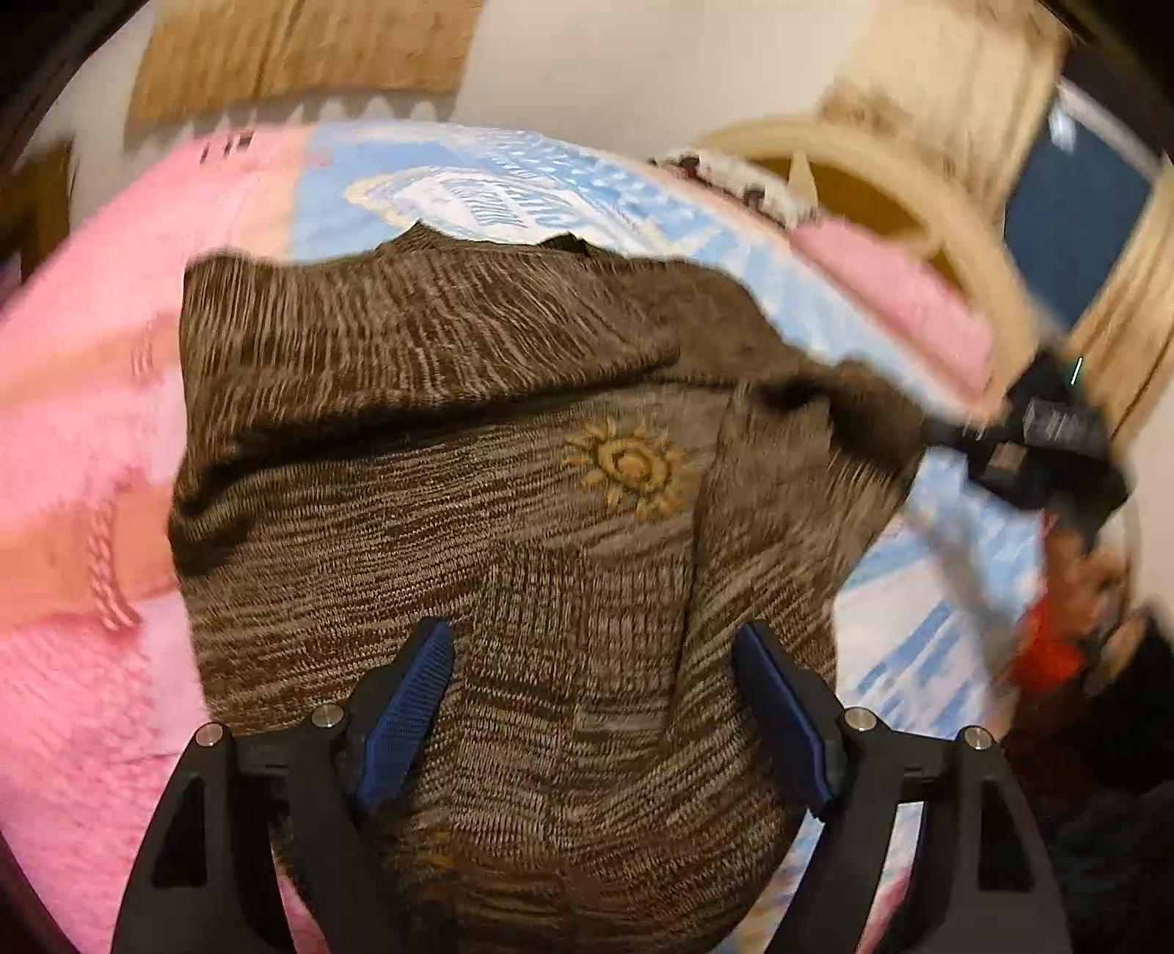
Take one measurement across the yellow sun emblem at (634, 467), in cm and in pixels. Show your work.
True size: about 5.0 cm
Edges: (566, 442), (686, 487)
Size in pixels = sqrt((686 - 566)^2 + (487 - 442)^2) = 128 px
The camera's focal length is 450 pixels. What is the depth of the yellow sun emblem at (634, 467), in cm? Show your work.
Distance from the camera = focal length * true size / size in pixels = 450 * 5.0 / 128 = 17.6 cm
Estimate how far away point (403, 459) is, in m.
0.14
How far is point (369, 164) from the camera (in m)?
0.38
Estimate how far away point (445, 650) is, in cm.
10.1
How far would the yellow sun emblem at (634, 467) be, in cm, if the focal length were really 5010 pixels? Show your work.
Distance from the camera = focal length * true size / size in pixels = 5010 * 5.0 / 128 = 195.7 cm
